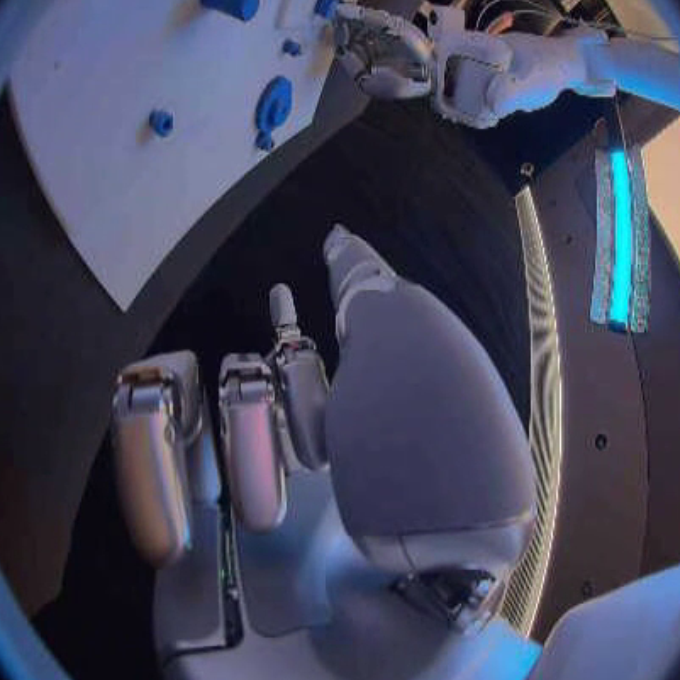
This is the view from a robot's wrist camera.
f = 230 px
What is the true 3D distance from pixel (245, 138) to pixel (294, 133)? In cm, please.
14.7 cm.

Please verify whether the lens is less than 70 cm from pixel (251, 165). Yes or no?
Yes.

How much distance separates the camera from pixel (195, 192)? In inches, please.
7.9 in.

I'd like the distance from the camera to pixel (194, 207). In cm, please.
21.3 cm.

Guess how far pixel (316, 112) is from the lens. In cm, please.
35.1 cm.

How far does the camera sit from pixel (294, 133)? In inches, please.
13.0 in.

